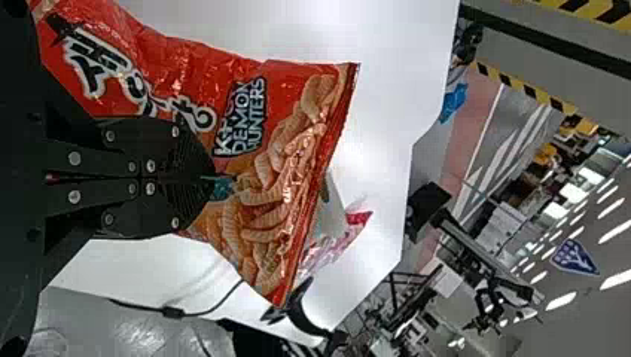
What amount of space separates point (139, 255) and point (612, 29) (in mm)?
2409

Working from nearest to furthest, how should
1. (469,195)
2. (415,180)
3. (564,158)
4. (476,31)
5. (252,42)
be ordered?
(252,42), (476,31), (415,180), (469,195), (564,158)

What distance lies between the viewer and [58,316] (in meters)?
1.274

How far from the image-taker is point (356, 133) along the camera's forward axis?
19.92 inches

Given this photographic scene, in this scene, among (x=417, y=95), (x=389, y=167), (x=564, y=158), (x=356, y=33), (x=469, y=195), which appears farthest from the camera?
(x=564, y=158)

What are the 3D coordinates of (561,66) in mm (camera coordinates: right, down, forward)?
(1531, -691, 1988)

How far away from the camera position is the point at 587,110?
2.015m

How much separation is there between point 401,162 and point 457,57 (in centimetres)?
180.9

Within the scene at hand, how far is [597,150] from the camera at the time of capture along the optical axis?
868.0 cm

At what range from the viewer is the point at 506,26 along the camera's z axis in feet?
4.270

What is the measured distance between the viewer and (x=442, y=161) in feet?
11.896

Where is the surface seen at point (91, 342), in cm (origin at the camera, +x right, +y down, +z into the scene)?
(-105.7, 78.5, 150.8)

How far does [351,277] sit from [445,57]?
85.8cm

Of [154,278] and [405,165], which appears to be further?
[405,165]

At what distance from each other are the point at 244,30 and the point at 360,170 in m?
0.381

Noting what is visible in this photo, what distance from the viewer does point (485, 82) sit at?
2.967 meters

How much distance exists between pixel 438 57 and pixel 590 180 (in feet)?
35.707

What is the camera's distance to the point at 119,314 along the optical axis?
1512 millimetres

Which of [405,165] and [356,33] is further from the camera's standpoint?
[405,165]

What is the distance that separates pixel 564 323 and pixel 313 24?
23.471ft

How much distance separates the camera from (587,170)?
8714 mm

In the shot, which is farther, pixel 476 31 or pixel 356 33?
pixel 476 31

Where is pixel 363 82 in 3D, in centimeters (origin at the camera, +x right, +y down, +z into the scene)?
(6.5, -12.7, 43.3)
